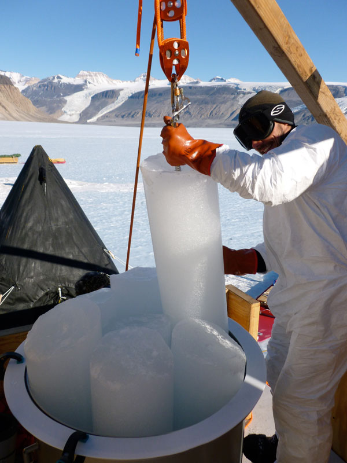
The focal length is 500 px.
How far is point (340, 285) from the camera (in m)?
1.800
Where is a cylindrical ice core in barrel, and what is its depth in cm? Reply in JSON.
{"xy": [186, 241], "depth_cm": 164.5}
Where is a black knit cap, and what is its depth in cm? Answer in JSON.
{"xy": [268, 107], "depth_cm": 184.6}
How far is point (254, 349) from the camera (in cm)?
170.6
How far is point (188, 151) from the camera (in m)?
1.581
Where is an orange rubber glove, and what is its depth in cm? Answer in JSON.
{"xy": [187, 148], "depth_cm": 157.7}
